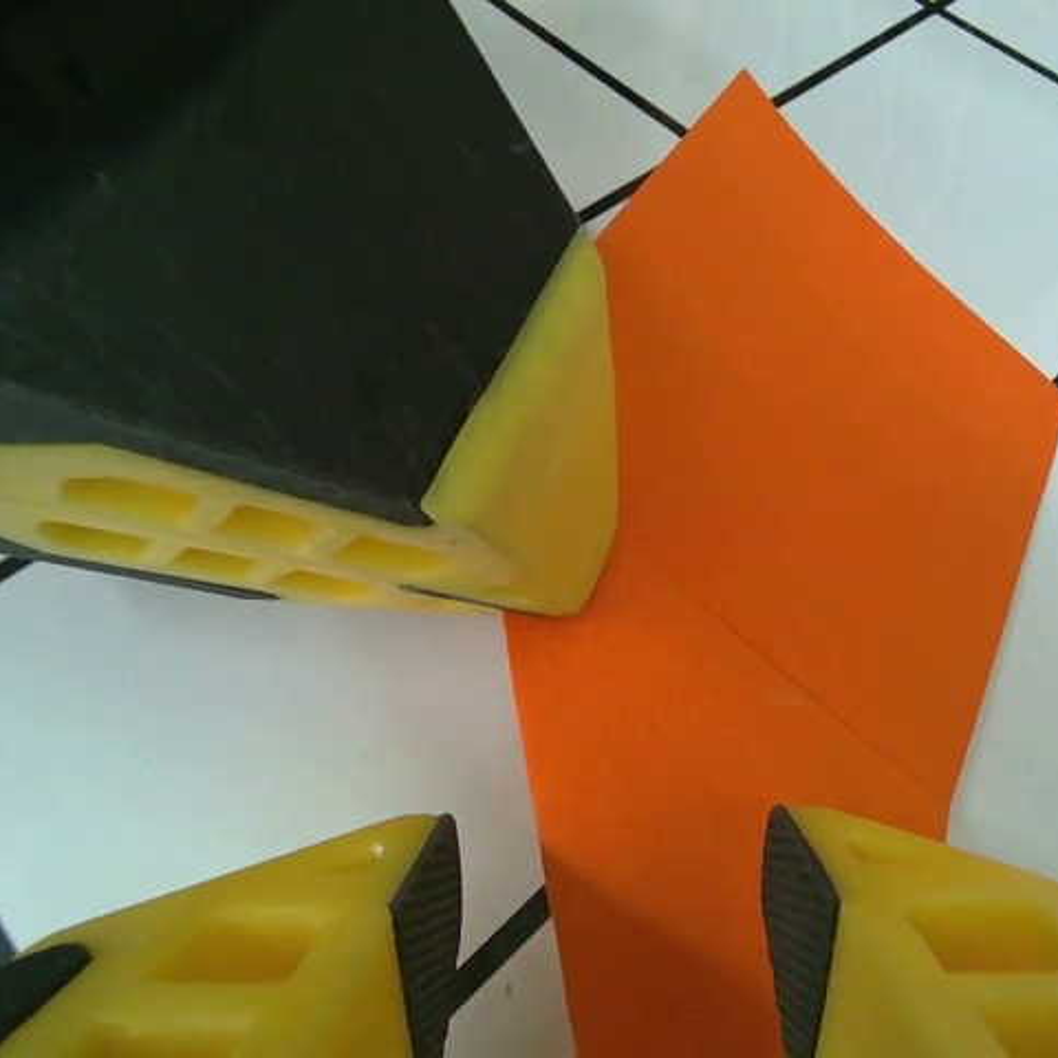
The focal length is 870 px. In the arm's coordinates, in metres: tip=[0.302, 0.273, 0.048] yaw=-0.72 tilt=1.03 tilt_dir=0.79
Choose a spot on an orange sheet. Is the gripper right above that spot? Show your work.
Orange sheet: pixel (834, 439)
Where the gripper would land: (592, 912)
Gap right in the picture ≈ 0.047 m
Gap up in the picture ≈ 0.083 m
Picture right, in the arm's axes = (cos(yaw), sin(yaw)) = (cos(-0.72), sin(-0.72)) = (0.752, -0.659)
Picture up, in the arm's axes = (-sin(yaw), cos(yaw)) = (0.659, 0.752)
Move = gap right × picture right + gap up × picture up = 0.047 × (0.752, -0.659) + 0.083 × (0.659, 0.752) = (0.090, 0.031) m
Goal = tip + move = (0.302, 0.273) + (0.090, 0.031) = (0.392, 0.304) m
Distance to move = √(0.090² + 0.031²) = 0.095 m
Lined up (within 0.02 m)? 0.095 ≥ 0.02, so no
